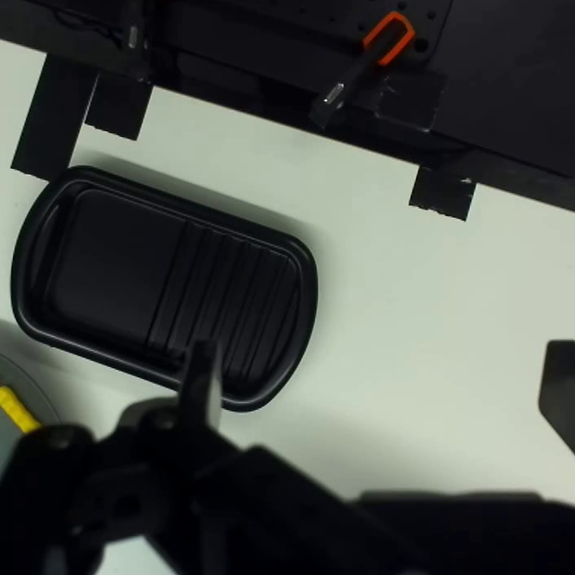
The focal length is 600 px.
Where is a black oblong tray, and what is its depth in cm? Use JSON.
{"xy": [150, 274], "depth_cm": 52.8}
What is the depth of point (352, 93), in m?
0.49
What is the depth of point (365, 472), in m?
0.52
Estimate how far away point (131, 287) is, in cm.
53.0
